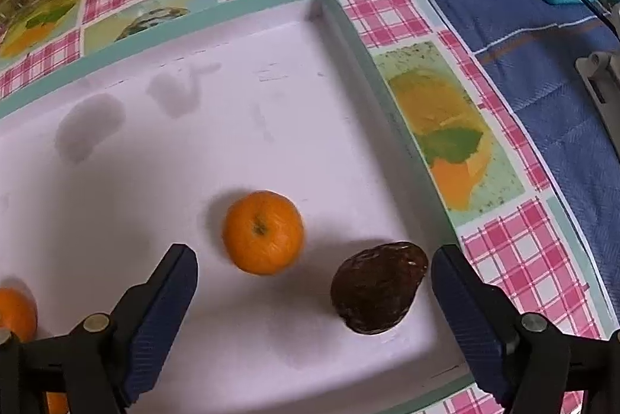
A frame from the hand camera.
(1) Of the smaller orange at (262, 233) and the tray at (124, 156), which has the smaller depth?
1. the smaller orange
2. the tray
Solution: 1
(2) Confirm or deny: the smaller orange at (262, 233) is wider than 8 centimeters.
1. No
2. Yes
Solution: 1
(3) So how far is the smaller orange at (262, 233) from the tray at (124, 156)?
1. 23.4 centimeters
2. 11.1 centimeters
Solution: 2
